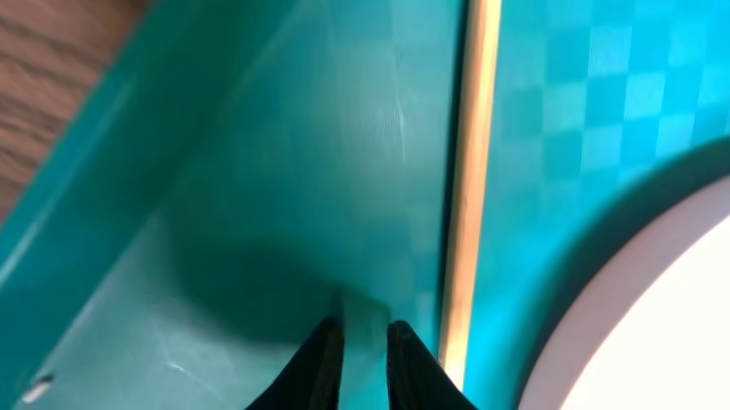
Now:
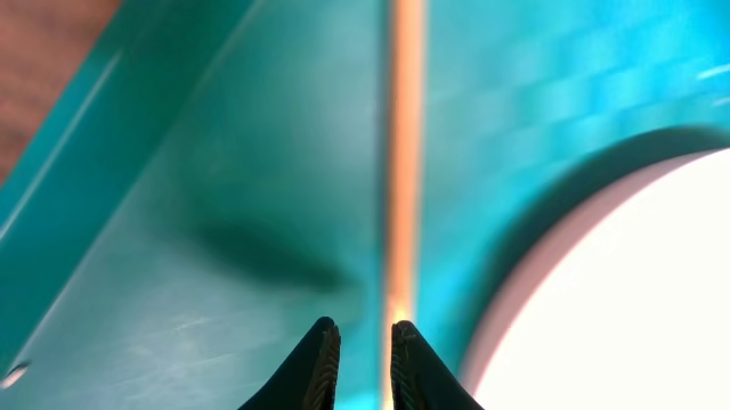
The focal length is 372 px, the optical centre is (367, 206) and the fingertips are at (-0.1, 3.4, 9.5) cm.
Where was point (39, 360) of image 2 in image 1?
[63, 376]
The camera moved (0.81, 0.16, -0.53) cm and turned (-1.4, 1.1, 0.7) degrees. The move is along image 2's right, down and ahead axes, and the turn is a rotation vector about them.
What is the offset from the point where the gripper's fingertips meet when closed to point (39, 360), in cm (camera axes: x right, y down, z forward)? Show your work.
In image 1: (63, 376)
Lens distortion: small
Corrected for the turn = (63, 376) rotated by (1.4, -1.1, -0.7) degrees = (56, 371)
Disparity in x = 56 - 39 = 17 px
Pixels from centre = 56 - 367 = -311 px
Depth = (focal length * move right - pixels from centre * move ahead) / disparity = (372 * 0.81 - (-311) * (-0.53)) / 17 = (301.32 - 164.83) / 17 = 136.49 / 17 = 8.0 cm
Right of the camera: about -7.2 cm
Down from the camera: about 3.4 cm
From the fingertips = (right, down, depth) - fingertips = (-7.2, 3.4, 8.0) - (-0.1, 3.4, 9.5) = (-7.1, 0.0, -1.5) cm
Would closing now pinch that exact spot? no
